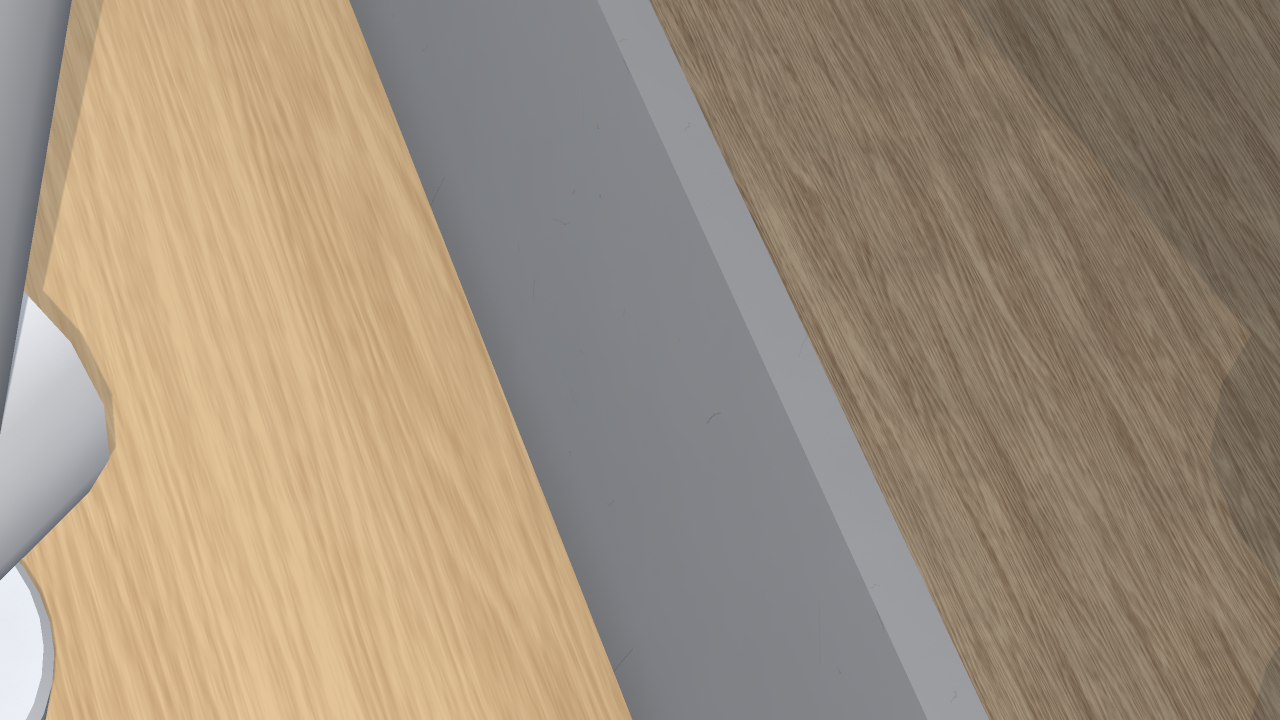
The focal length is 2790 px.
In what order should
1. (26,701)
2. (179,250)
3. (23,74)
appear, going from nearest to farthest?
(23,74) < (26,701) < (179,250)

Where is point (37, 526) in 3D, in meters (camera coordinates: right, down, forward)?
(-0.190, 0.053, 0.881)

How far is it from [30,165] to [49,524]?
189mm

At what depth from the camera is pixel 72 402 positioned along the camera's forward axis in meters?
0.878

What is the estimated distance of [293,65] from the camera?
1223 millimetres

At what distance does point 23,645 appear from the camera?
96.8cm

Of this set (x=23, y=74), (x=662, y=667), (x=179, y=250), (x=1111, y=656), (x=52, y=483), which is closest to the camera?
(x=23, y=74)

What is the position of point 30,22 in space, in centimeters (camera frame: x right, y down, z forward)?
(-15.0, -8.3, 68.7)

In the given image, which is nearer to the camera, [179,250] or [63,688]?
[63,688]

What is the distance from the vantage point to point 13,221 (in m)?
0.750

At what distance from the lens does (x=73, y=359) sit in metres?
0.878

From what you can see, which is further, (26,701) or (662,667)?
(662,667)

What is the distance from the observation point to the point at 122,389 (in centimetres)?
109.0

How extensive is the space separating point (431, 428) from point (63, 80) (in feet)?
0.744

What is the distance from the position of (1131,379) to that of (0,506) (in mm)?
1404

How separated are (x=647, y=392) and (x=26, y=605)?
0.762 feet

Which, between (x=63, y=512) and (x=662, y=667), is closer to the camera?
(x=63, y=512)

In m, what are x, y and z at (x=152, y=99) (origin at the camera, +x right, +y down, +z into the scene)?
(-0.208, -0.111, 1.189)

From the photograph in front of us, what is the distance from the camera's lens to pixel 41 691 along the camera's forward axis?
37.79 inches

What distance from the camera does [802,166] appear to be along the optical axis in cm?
218.9

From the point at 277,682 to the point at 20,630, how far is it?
0.102 metres

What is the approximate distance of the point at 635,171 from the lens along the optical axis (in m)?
0.994

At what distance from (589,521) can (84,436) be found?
246mm
